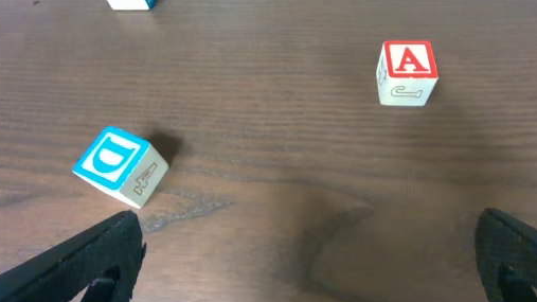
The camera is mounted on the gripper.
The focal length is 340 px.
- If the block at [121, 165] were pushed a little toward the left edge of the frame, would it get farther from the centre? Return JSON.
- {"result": "yes"}
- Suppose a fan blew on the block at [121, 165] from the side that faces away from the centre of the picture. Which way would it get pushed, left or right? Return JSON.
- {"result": "right"}
